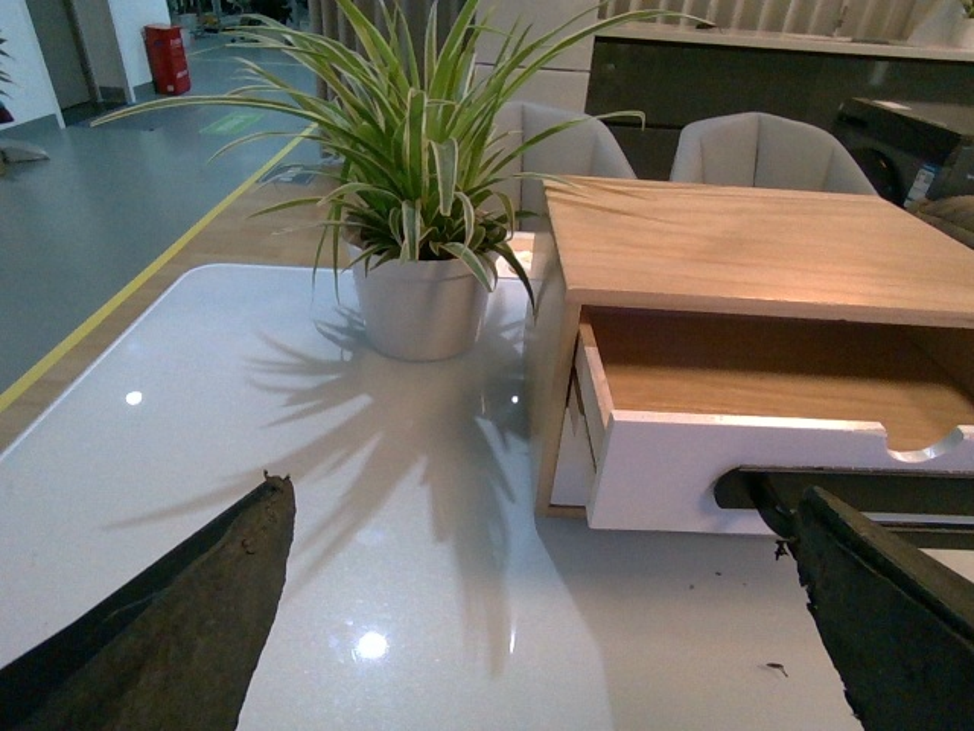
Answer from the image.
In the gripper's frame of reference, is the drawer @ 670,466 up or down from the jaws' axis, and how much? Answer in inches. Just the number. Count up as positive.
-5.0
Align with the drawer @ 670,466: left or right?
right
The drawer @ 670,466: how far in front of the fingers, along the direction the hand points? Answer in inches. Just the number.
6.7
